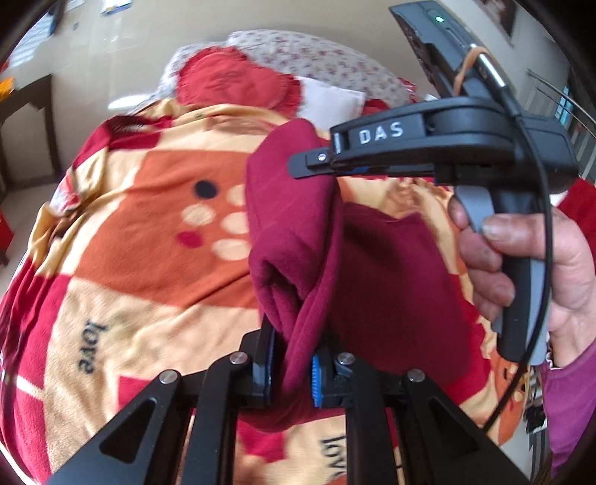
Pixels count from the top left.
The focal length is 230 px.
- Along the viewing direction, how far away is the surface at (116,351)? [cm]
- Roughly 14.8 cm.
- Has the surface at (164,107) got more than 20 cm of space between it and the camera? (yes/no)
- Yes
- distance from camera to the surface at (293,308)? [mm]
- Estimated at 96 mm.
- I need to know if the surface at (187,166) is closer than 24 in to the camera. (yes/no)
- Yes
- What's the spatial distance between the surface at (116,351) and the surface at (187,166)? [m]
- That's roughly 0.250 m.
